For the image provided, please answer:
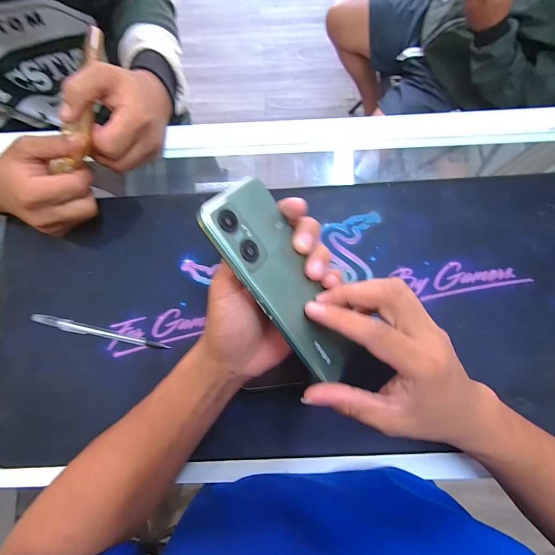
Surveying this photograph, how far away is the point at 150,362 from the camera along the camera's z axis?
0.33 meters

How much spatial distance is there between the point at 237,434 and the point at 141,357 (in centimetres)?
13.3

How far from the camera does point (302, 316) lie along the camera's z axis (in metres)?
0.23

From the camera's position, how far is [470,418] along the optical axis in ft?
0.74

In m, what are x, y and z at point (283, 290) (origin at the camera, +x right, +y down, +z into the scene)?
(0.004, 0.009, 0.220)

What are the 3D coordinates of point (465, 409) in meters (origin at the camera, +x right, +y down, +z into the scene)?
(0.139, 0.097, 0.223)

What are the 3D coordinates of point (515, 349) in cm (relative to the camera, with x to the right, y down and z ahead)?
(25.5, 7.7, 32.4)

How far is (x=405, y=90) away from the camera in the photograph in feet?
3.05

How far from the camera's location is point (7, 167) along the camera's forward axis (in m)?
0.28

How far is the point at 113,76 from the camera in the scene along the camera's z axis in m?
0.29

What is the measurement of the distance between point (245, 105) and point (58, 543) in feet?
5.46

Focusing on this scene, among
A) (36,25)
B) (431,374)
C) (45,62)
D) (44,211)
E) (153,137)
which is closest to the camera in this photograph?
(431,374)

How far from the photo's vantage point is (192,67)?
4.793 ft

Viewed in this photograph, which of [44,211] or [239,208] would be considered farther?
[44,211]

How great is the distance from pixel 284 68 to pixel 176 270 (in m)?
1.52

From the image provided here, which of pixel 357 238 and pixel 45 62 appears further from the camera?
pixel 45 62

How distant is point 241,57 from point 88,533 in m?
1.80

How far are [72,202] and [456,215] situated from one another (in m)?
0.41

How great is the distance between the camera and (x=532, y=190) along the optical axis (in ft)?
1.11

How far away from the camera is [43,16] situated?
384 millimetres

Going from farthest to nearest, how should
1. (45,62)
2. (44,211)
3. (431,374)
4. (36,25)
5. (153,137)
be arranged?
(45,62)
(36,25)
(153,137)
(44,211)
(431,374)

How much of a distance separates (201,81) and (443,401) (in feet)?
5.64
